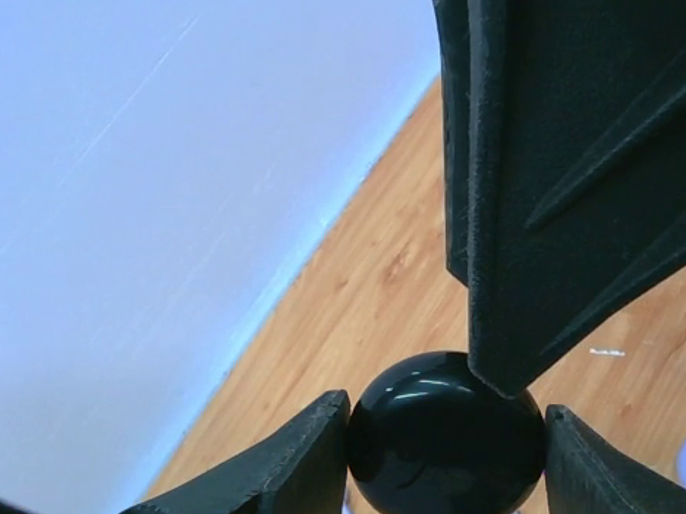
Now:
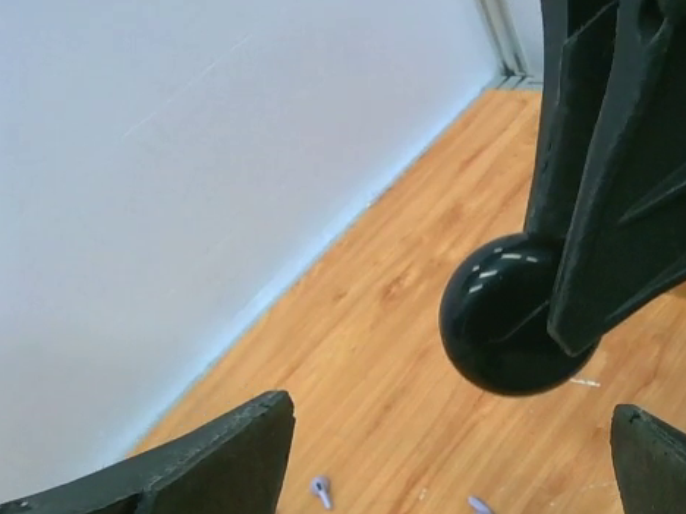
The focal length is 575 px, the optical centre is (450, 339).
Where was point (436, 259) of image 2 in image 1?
[434, 231]
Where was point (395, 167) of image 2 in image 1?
[383, 133]
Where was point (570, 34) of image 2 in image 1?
moved
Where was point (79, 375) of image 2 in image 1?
[93, 407]
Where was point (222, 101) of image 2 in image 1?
[180, 97]
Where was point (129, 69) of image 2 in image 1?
[72, 81]
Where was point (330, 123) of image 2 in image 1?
[304, 99]
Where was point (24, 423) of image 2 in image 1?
[49, 463]
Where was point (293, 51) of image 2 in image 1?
[248, 27]
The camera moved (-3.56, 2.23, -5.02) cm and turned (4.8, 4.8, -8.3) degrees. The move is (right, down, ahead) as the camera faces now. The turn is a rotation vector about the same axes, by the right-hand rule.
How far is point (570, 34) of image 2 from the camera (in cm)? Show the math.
In image 1: it moved, so can't triangulate
Estimated depth ≈ 15.3 cm
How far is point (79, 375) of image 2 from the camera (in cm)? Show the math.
In image 1: (93, 407)
Lens distortion: small
Corrected for the turn = (93, 407) rotated by (-4.8, -4.8, 8.3) degrees = (8, 402)
Shift in x = 8 - 79 = -71 px
Pixels from centre = 8 - 450 = -442 px
Depth = (focal length × move right - pixels from centre × move ahead) / shift = (575 × (-3.56) - (-442) × (-5.02)) / (-71) = (-2047 - 2218.84) / (-71) = -4265.84 / (-71) = 60.1 cm
